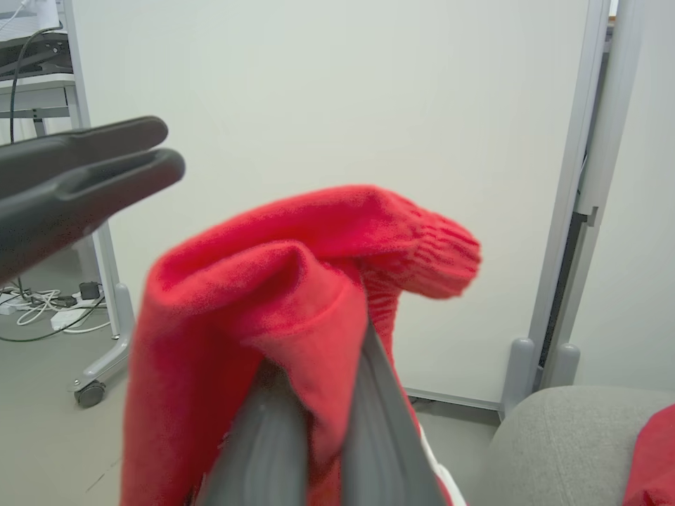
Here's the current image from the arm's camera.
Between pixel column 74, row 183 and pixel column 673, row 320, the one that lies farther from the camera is pixel column 673, row 320.
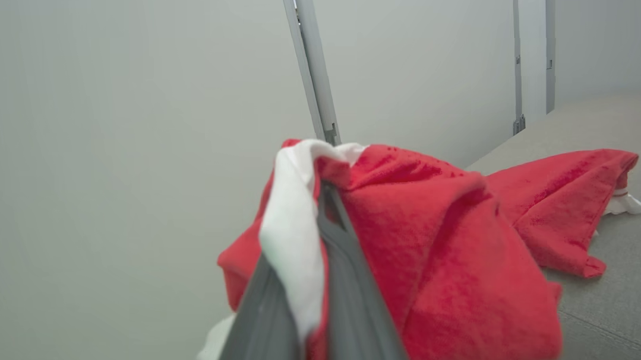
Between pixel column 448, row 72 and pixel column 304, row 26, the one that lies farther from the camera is pixel column 448, row 72.
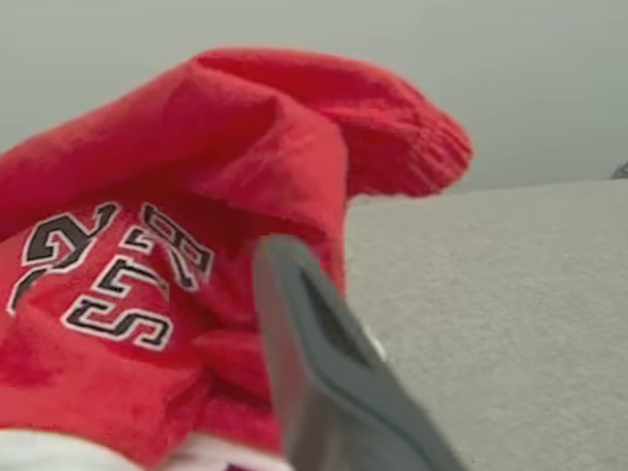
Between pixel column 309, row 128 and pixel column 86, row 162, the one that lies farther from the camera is pixel column 86, row 162.
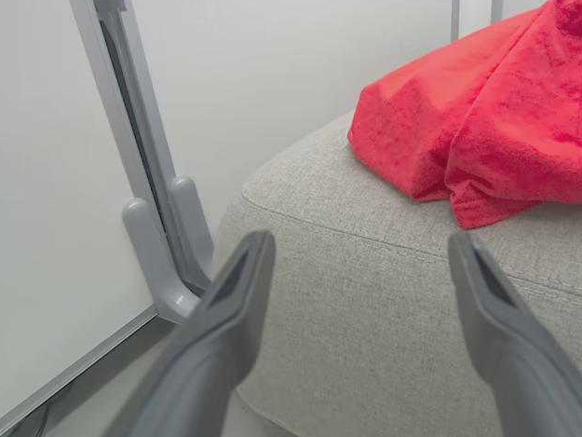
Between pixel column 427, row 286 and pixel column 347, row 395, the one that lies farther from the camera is pixel column 347, row 395.
